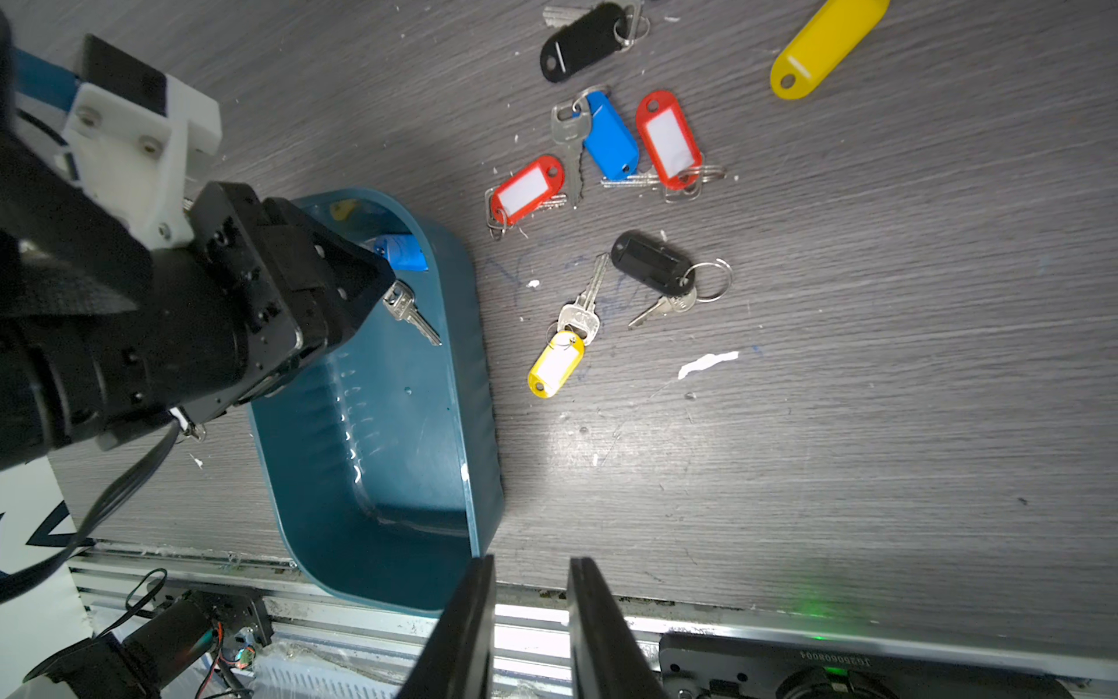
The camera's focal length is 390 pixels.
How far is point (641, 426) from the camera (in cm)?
24.8
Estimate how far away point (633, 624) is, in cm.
27.7
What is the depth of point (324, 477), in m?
0.307
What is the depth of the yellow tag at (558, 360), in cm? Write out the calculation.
Physical span ≈ 4.9 cm
Edge pixels: (536, 394), (576, 334)
Span in pixels = √((576 - 536)² + (394 - 334)²) = 72 px
Depth = focal length × physical span / span in pixels = 390 × 4.9 / 72 = 26.5 cm
